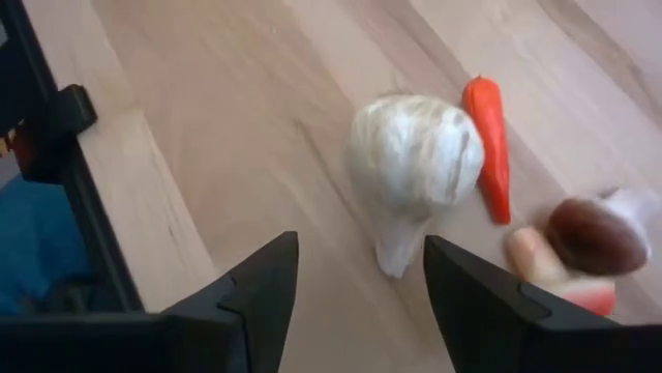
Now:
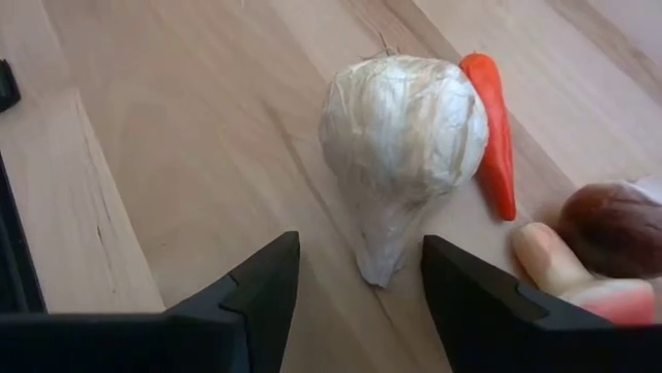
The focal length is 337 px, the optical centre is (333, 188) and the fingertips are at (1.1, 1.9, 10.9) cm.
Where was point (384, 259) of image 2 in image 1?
[398, 258]
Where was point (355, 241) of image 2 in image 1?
[375, 238]
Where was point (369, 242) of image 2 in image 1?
[385, 246]
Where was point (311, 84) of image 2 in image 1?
[335, 101]
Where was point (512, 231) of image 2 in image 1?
[507, 234]
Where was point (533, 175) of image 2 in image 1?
[528, 183]
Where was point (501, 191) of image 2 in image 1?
[498, 199]
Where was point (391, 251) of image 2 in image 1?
[403, 252]
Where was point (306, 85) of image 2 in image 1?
[330, 103]
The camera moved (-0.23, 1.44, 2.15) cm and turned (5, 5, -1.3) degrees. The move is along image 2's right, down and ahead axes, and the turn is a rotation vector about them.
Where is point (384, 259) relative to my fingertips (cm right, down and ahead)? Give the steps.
In image 1: (398, 258)
Lens distortion: small
With the camera's turn undone = (398, 258) rotated by (-5, -5, 1.3) degrees = (367, 289)
Shift in y = 289 − 259 = 30 px
Pixels from centre = 289 − 188 = 101 px
Depth = (focal length × move down − pixels from centre × move ahead) ÷ shift = (337 × 1.44 − 101 × 2.15) ÷ 30 = (485.28 − 217.15) ÷ 30 = 268.13 ÷ 30 = 8.9 cm
Right of the camera = (x − centre x) × depth ÷ focal length = (384 − 333) × 8.9 ÷ 337 = 1.3 cm
Down from the camera = (y − centre y) × depth ÷ focal length = (259 − 188) × 8.9 ÷ 337 = 1.9 cm
From the fingertips = (right, down, depth) − fingertips = (1.3, 1.9, 8.9) − (1.1, 1.9, 10.9) = (0.2, 0.0, -2.0) cm
If I closed now, would that point be between the fingertips? yes
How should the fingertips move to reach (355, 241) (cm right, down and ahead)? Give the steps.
In image 1: (375, 238)
Lens distortion: small
With the camera's turn undone = (375, 238) rotated by (-5, -5, 1.3) degrees = (344, 269)
Shift in y = 269 − 241 = 28 px
Pixels from centre = 269 − 188 = 81 px
Depth = (focal length × move down − pixels from centre × move ahead) ÷ shift = (337 × 1.44 − 81 × 2.15) ÷ 28 = (485.28 − 174.15) ÷ 28 = 311.13 ÷ 28 = 11.1 cm
Right of the camera = (x − centre x) × depth ÷ focal length = (355 − 333) × 11.1 ÷ 337 = 0.7 cm
Down from the camera = (y − centre y) × depth ÷ focal length = (241 − 188) × 11.1 ÷ 337 = 1.7 cm
From the fingertips = (right, down, depth) − fingertips = (0.7, 1.7, 11.1) − (1.1, 1.9, 10.9) = (-0.4, -0.2, 0.2) cm
If I closed now, would that point be between the fingertips? yes
